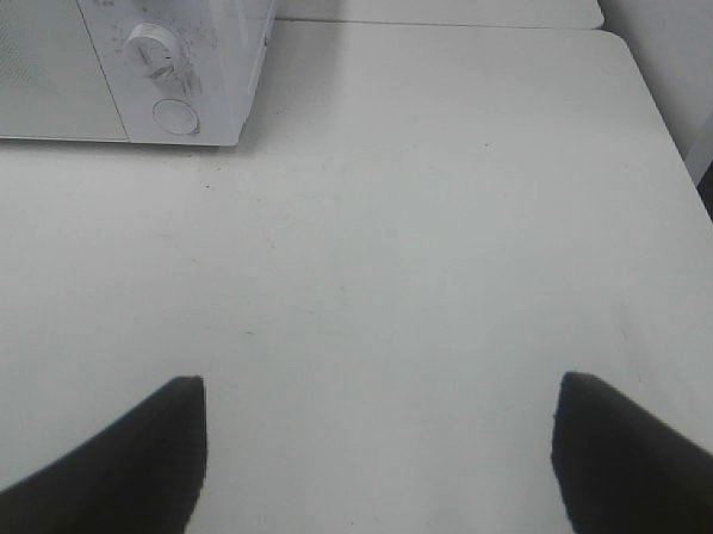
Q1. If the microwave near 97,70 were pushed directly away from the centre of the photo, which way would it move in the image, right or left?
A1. left

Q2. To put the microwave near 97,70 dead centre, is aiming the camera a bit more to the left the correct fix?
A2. yes

